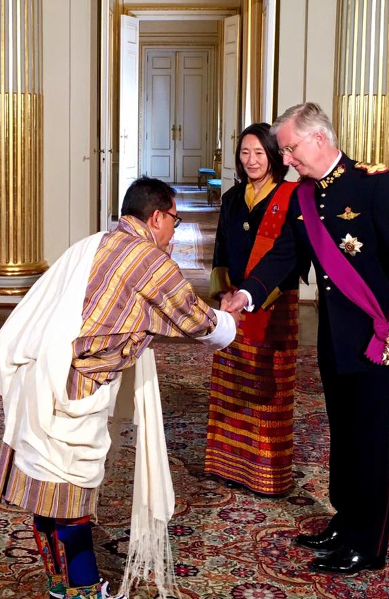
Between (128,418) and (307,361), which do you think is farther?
(307,361)

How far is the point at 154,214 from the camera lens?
8.67ft

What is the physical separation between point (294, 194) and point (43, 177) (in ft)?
17.9

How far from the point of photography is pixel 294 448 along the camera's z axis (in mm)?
4526

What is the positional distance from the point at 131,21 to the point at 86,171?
15.0 feet

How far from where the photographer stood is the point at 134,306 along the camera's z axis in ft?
8.30

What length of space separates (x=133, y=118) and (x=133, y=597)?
416 inches

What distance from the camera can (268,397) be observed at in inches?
152

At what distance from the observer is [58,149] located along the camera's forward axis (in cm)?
853

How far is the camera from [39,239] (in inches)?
318

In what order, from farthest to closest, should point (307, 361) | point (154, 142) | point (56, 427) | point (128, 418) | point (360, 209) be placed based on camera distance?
point (154, 142)
point (307, 361)
point (128, 418)
point (360, 209)
point (56, 427)

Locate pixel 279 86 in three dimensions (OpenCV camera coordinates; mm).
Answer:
(792, -1973, 8258)

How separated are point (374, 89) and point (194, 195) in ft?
36.2

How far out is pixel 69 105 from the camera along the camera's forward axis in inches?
333

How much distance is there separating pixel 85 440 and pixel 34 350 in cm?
30

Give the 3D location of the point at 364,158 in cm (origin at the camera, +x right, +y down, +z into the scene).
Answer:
(145, -120, 763)

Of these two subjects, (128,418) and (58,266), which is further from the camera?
(128,418)

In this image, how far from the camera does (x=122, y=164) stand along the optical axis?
1237 centimetres

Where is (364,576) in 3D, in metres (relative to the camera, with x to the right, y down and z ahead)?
(0.60, 0.97, 3.14)

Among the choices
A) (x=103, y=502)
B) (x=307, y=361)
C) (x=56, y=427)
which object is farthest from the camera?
(x=307, y=361)

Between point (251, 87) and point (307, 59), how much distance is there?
3216 mm

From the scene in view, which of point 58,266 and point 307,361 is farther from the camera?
point 307,361

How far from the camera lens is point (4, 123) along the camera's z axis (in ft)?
25.4
